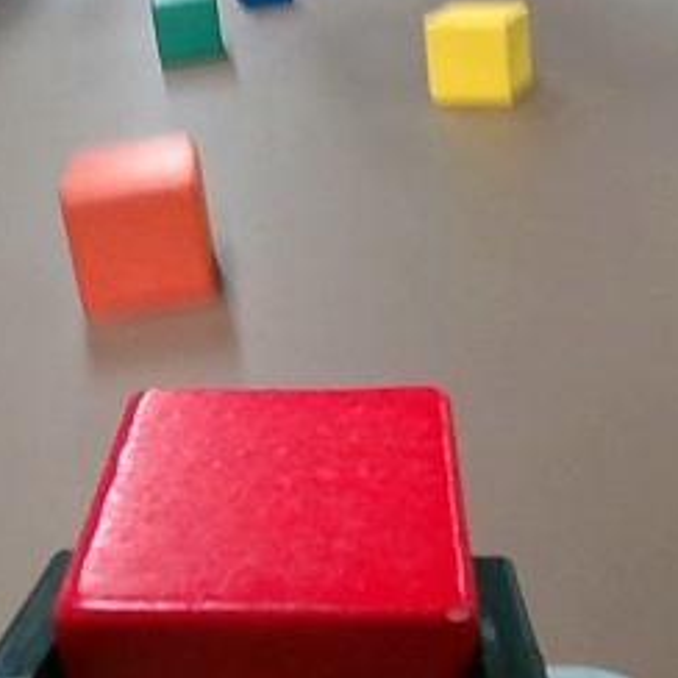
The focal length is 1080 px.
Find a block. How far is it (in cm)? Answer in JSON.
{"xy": [268, 615], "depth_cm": 11.6}
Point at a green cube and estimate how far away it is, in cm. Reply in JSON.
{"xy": [187, 23], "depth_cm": 83.0}
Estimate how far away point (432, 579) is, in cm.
12.0
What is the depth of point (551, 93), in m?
0.643
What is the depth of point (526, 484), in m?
0.278
